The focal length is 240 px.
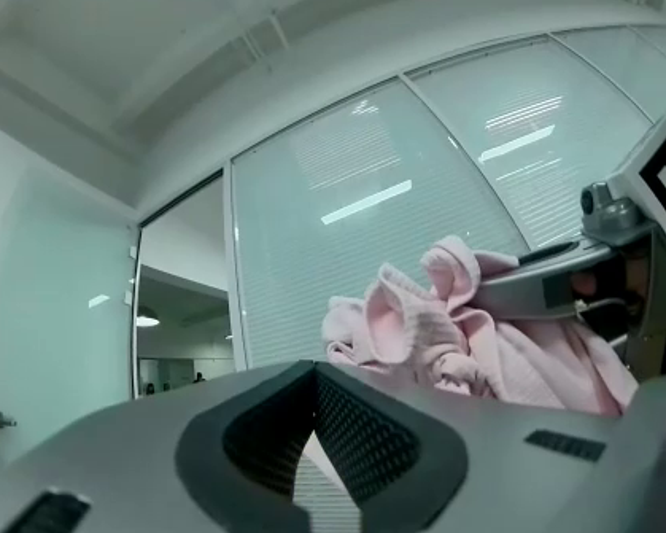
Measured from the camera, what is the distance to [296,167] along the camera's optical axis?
1.10 metres

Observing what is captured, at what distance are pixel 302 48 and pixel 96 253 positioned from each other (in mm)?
2155

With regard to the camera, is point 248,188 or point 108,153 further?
point 108,153

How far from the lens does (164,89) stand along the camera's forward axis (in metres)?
1.45

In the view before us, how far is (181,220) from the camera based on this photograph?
6.918 ft

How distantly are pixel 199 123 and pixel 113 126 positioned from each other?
34.67 inches

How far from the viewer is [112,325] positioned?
1.14 meters

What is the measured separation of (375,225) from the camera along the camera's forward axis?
2.913ft

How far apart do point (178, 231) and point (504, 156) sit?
2.53 meters

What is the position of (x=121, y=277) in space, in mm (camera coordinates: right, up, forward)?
(-1426, -99, 1288)

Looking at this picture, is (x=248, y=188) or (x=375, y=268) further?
(x=248, y=188)

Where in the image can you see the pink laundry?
(474, 333)

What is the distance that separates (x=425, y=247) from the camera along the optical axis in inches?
31.72

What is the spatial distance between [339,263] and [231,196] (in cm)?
74.5

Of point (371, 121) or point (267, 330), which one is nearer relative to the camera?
point (267, 330)

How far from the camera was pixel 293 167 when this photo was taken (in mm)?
1108

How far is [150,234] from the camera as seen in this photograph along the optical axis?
5.638 feet

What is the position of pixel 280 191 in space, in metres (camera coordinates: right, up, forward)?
(-0.248, 0.357, 1.090)
